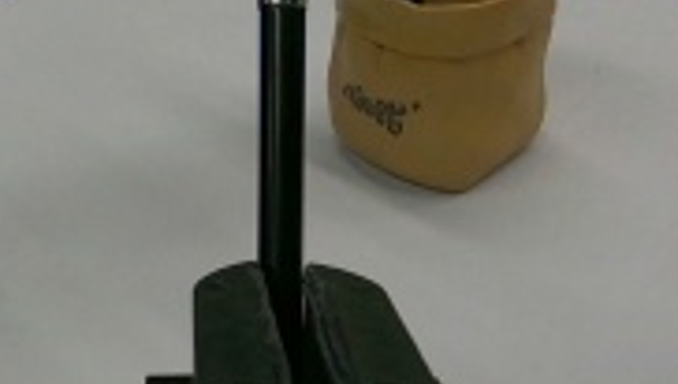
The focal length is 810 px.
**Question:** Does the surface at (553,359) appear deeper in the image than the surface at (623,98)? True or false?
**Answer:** false

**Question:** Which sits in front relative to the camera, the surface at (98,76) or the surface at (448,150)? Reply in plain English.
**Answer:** Weighing the surface at (98,76) against the surface at (448,150) for camera distance, the nearer is the surface at (448,150).

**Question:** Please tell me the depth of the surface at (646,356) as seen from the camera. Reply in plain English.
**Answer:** The distance from the camera to the surface at (646,356) is 25.6 cm.

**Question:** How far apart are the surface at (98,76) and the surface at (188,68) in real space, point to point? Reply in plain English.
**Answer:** The 3D distance between the surface at (98,76) and the surface at (188,68) comes to 4.9 cm.

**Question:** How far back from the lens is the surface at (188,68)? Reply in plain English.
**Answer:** Measured from the camera, the surface at (188,68) is 42.4 cm away.

